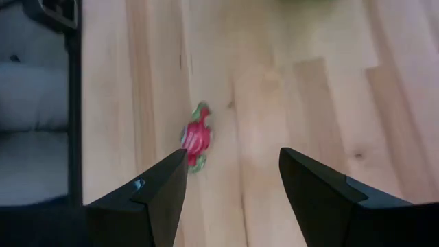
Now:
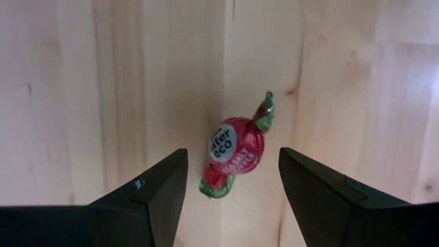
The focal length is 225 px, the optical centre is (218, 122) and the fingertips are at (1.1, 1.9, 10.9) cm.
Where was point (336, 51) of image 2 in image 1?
[252, 77]
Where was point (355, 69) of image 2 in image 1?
[268, 84]
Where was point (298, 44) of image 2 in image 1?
[228, 78]
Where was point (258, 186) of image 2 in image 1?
[221, 166]
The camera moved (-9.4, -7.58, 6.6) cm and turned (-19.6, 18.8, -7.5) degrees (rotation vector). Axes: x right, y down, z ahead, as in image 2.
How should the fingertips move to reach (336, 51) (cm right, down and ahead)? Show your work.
Match in image 1: (252, 77)
Lens distortion: small
Corrected for the turn = (252, 77) rotated by (19.6, -18.8, 7.5) degrees = (189, -13)
Shift in x = 189 - 336 = -147 px
Pixels from centre = 189 - 218 = -29 px
Depth = (focal length × move right - pixels from centre × move ahead) / shift = (225 × (-9.4) - (-29) × 6.6) / (-147) = (-2115 - (-191.4)) / (-147) = -1923.6 / (-147) = 13.1 cm
Right of the camera = (x - centre x) × depth / focal length = (336 - 218) × 13.1 / 225 = 6.9 cm
Down from the camera = (y - centre y) × depth / focal length = (51 - 122) × 13.1 / 225 = -4.1 cm
Offset = (right, down, depth) - fingertips = (6.9, -4.1, 13.1) - (1.1, 1.9, 10.9) = (5.8, -6.0, 2.2) cm
Between the fingers? no
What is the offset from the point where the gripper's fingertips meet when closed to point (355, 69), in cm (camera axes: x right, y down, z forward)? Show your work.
Match in image 1: (268, 84)
Lens distortion: small
Corrected for the turn = (268, 84) rotated by (19.6, -18.8, 7.5) degrees = (205, 1)
Shift in x = 205 - 355 = -150 px
Pixels from centre = 205 - 218 = -13 px
Depth = (focal length × move right - pixels from centre × move ahead) / shift = (225 × (-9.4) - (-13) × 6.6) / (-150) = (-2115 - (-85.8)) / (-150) = -2029.2 / (-150) = 13.5 cm
Right of the camera = (x - centre x) × depth / focal length = (355 - 218) × 13.5 / 225 = 8.2 cm
Down from the camera = (y - centre y) × depth / focal length = (69 - 122) × 13.5 / 225 = -3.2 cm
Offset = (right, down, depth) - fingertips = (8.2, -3.2, 13.5) - (1.1, 1.9, 10.9) = (7.1, -5.1, 2.6) cm
Between the fingers? no
